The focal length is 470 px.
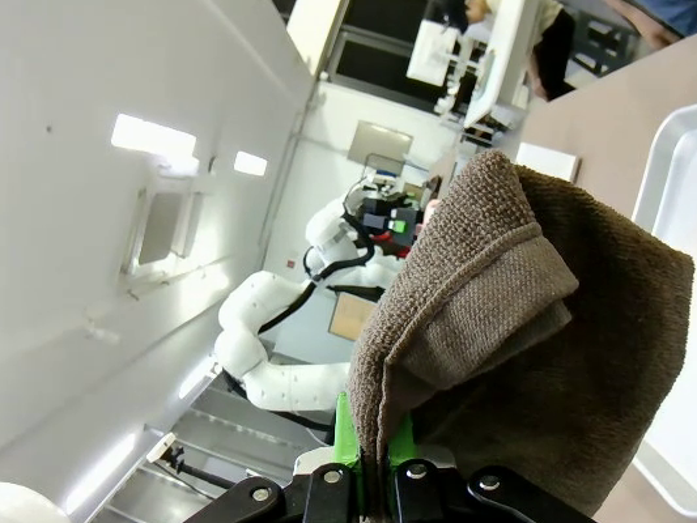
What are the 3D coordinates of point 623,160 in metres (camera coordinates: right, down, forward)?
(0.392, -0.148, 0.598)

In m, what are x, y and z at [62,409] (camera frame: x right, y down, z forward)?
(-1.721, 0.876, 2.418)

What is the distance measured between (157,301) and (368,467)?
359.8 cm

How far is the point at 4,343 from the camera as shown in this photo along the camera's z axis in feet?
6.026

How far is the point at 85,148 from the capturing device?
2135mm

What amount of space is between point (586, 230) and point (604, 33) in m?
2.764

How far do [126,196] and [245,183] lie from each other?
1.928 meters

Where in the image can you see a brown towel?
(525,345)

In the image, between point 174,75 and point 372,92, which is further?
point 372,92

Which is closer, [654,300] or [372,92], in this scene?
[654,300]

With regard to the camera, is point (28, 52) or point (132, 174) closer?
point (28, 52)

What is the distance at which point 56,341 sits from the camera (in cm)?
226.9

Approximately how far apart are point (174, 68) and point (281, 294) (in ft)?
7.315

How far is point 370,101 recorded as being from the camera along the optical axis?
5.468m

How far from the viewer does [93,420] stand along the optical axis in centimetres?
279.0

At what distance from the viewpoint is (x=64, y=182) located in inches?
80.82

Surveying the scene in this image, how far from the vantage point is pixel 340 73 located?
5507 millimetres

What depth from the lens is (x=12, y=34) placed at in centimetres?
139.4
